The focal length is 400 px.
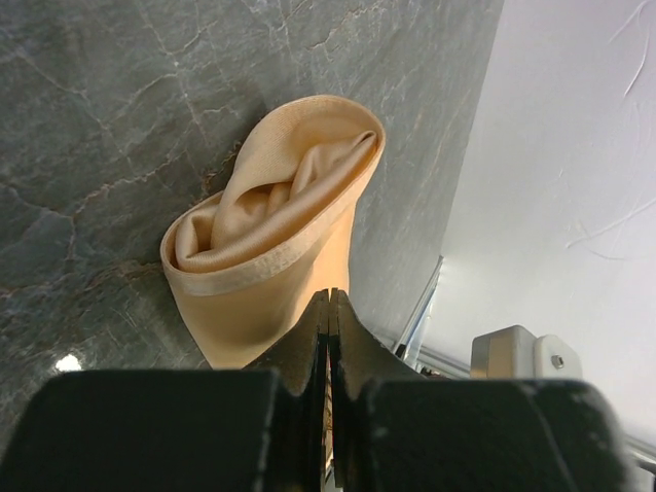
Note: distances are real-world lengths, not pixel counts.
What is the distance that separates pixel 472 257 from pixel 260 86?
668 mm

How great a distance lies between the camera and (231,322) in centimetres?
11.7

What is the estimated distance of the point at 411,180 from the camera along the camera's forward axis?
34.3cm

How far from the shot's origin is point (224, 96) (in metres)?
0.113

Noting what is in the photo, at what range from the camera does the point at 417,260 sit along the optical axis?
1.688ft

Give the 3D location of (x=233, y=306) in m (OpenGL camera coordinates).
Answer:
(-0.026, -0.017, -0.111)

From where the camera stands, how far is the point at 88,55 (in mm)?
77

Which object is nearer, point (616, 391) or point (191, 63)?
point (191, 63)

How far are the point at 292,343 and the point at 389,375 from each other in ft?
0.088

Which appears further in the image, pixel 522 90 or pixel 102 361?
pixel 522 90

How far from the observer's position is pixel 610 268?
61.4 cm

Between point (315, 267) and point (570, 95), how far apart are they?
0.521 meters

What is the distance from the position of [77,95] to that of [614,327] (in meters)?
0.822

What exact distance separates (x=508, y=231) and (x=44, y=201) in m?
0.679

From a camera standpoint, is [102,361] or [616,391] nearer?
[102,361]

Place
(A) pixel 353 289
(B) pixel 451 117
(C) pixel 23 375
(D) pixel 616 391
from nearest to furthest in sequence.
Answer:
(C) pixel 23 375, (A) pixel 353 289, (B) pixel 451 117, (D) pixel 616 391

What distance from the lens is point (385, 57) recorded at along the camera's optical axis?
204 mm

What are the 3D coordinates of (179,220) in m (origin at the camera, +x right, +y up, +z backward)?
(-0.041, 0.007, -0.113)

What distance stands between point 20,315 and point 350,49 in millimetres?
149

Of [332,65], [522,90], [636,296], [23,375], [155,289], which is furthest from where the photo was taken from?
[636,296]

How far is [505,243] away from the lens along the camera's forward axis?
26.57 inches

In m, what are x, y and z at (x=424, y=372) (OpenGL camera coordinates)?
(0.226, -0.296, -0.940)

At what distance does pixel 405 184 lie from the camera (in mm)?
330
